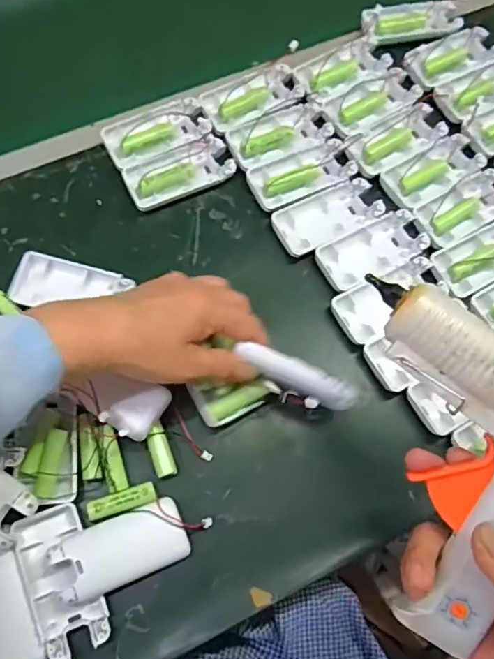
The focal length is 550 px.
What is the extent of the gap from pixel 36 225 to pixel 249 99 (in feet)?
0.745

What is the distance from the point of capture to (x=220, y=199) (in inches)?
19.39

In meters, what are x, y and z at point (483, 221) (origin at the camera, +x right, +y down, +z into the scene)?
(0.206, -0.093, 0.493)

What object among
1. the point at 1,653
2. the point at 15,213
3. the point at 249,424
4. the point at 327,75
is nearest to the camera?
the point at 1,653

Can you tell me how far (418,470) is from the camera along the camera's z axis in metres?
0.325

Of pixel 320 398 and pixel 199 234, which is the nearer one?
pixel 320 398

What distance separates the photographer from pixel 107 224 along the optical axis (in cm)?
47.6

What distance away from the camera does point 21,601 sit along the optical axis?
0.350 meters

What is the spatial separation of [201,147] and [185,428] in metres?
0.253

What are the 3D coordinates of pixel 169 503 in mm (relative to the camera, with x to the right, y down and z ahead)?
(-56, 126, 385)

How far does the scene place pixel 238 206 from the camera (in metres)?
0.491

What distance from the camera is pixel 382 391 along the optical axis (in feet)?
1.448

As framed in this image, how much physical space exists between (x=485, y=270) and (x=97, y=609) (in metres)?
0.406

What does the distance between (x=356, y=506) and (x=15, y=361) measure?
265mm

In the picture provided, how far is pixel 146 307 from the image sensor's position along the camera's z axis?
350 millimetres

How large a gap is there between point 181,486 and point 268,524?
0.070 m

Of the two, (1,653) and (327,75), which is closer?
(1,653)

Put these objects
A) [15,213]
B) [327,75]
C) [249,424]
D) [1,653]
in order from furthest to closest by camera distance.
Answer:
[327,75], [15,213], [249,424], [1,653]

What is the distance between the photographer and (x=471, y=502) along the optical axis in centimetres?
31.8

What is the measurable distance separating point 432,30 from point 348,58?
9.5 centimetres

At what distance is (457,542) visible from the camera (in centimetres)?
31.6

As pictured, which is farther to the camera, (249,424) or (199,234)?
(199,234)

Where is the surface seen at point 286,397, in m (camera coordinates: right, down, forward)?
(0.030, 0.054, 0.428)
